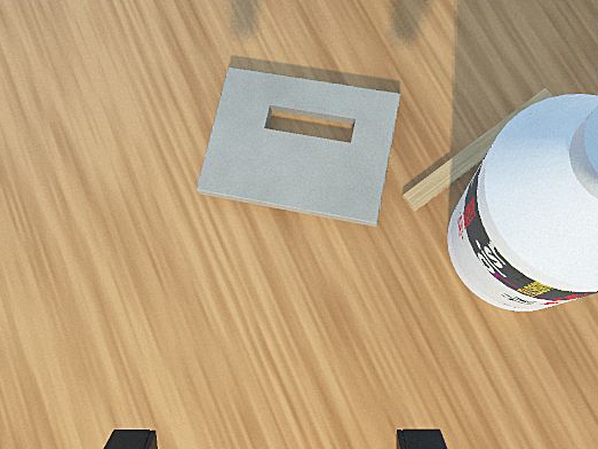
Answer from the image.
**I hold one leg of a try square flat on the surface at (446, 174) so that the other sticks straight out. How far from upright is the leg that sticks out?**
0°

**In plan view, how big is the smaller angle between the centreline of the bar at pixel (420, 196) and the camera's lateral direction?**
36°

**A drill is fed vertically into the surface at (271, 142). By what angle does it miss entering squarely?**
0°

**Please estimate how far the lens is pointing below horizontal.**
77°

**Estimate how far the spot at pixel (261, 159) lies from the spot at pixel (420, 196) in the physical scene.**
3 inches

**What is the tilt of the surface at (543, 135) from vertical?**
35°

